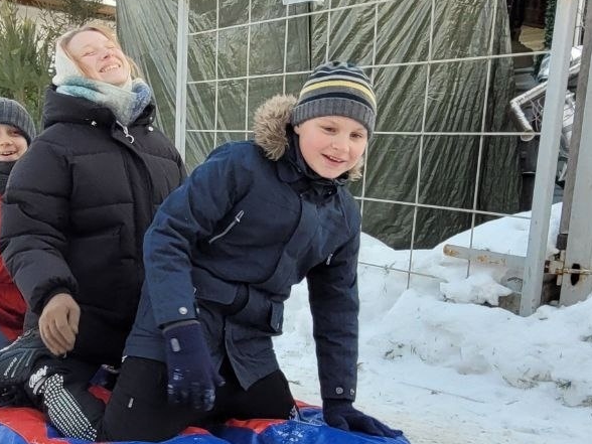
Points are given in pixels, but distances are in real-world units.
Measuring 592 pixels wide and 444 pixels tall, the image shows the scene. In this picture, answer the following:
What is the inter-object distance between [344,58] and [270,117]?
12.6 feet

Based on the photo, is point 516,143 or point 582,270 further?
point 516,143

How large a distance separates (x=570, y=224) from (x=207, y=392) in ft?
7.74

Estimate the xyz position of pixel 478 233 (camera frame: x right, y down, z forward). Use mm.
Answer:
(992, 68, 4151)

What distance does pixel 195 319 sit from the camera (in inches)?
70.8

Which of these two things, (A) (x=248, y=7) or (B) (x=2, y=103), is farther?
(A) (x=248, y=7)

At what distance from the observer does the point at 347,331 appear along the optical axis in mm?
2134

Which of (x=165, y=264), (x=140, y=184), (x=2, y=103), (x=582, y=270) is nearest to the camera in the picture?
(x=165, y=264)

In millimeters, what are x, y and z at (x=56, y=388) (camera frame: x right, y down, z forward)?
(-664, 461, 1950)

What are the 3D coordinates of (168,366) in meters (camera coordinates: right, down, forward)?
(-0.31, 0.36, 1.76)

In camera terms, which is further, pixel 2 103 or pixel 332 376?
pixel 2 103

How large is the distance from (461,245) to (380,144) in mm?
1820

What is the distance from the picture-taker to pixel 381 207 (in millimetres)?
5769

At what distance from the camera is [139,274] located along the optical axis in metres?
2.17

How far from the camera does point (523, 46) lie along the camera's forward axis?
8.38 meters

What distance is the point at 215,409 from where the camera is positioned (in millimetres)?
2065

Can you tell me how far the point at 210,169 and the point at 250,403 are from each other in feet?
2.24

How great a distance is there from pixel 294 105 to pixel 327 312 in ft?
2.00

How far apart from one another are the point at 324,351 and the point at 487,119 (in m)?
4.57

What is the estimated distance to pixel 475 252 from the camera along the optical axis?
385cm

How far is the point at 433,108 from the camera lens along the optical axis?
591 centimetres

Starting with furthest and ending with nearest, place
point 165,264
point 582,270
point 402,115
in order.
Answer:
point 402,115, point 582,270, point 165,264

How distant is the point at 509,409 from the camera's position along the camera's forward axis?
2.91m
